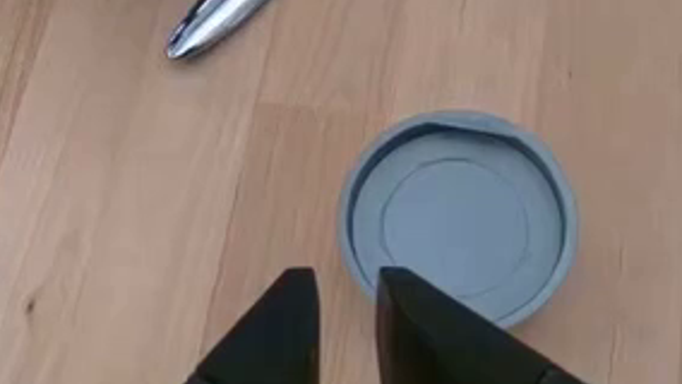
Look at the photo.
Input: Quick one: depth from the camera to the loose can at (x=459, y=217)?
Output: About 22.4 centimeters.
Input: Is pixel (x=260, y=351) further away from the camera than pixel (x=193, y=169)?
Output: No.
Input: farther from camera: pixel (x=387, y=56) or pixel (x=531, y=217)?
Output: Pixel (x=387, y=56).
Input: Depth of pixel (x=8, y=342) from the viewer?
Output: About 26.3 centimeters.
